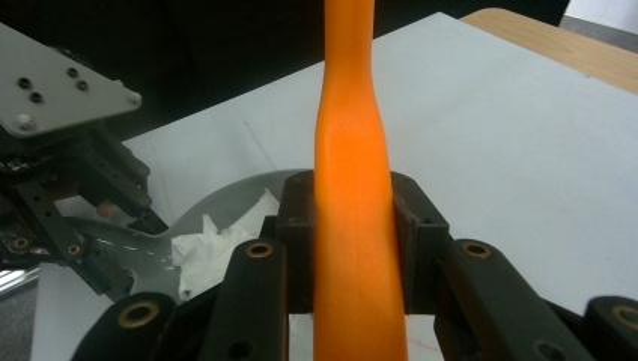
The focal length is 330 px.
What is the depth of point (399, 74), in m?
0.352
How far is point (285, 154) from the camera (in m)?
0.296
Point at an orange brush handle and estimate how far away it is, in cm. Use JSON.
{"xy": [360, 319], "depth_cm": 7.4}
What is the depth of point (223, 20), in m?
0.930
